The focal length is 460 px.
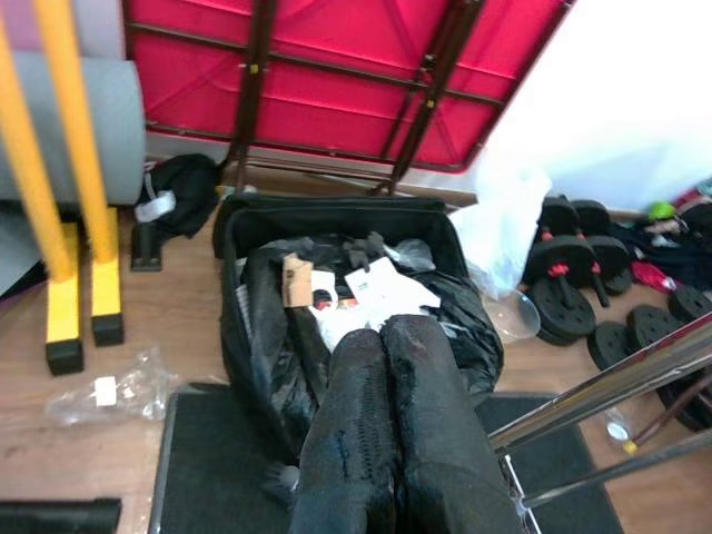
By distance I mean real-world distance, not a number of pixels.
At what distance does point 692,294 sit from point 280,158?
1406mm

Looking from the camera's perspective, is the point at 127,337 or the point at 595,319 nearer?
the point at 127,337

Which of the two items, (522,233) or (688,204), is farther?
(688,204)

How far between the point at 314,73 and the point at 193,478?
2.584ft

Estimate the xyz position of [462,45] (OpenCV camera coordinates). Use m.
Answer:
(0.199, -0.439, 0.880)

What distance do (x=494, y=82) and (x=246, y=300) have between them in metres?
0.75

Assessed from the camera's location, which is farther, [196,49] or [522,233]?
[522,233]

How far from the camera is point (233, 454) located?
2.558ft

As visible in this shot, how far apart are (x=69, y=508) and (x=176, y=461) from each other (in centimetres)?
15.5

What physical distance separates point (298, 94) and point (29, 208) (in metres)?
0.53

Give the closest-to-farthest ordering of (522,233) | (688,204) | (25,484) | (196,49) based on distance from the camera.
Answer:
(25,484), (196,49), (522,233), (688,204)

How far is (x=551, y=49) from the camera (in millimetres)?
1035

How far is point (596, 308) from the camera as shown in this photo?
4.446 feet

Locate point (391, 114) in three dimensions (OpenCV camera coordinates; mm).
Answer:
(68, -351, 1026)

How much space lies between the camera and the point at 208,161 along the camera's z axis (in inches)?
41.30

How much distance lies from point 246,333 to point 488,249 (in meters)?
0.74

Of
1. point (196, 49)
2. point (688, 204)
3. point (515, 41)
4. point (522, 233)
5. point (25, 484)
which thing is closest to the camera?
point (25, 484)

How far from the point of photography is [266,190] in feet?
3.77

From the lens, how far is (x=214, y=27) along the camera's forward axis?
2.625ft

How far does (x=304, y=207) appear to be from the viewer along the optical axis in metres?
0.82

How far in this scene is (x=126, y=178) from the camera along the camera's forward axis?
0.79 m

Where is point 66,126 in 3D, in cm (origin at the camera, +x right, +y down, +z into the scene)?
(-43.4, -20.7, 65.0)

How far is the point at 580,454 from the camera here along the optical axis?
1.02m
